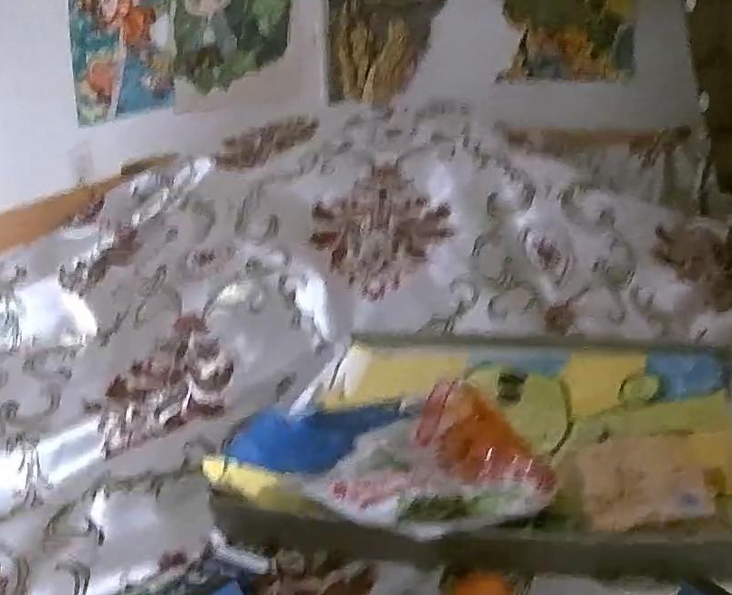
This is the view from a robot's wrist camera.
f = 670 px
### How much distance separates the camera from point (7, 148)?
roughly 1389 mm

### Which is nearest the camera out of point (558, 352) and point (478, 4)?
point (558, 352)

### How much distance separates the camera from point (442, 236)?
roughly 710 mm

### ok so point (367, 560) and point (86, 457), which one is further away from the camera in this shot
point (86, 457)

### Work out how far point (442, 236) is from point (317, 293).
roughly 145 mm

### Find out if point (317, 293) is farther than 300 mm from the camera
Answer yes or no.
yes

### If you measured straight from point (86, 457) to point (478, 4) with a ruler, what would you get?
roughly 945 mm

